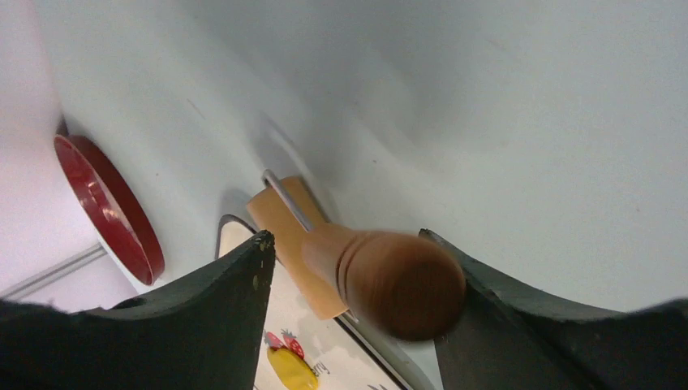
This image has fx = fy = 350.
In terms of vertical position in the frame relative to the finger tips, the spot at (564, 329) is further down.
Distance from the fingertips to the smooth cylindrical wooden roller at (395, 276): 6.5 centimeters.
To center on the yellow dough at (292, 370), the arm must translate left.
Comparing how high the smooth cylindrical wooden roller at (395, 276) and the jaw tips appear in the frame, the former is lower.
